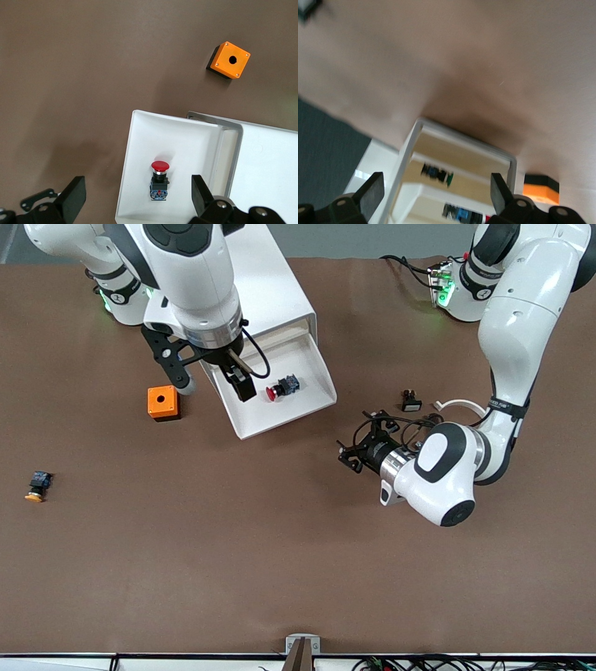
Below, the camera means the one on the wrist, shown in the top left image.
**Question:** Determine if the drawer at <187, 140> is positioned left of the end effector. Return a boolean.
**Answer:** False

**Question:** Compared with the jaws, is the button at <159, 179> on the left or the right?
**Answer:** Right

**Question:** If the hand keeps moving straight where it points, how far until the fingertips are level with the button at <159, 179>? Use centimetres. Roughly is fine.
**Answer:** 20 cm

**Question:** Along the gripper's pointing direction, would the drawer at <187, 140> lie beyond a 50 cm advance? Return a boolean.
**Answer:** False

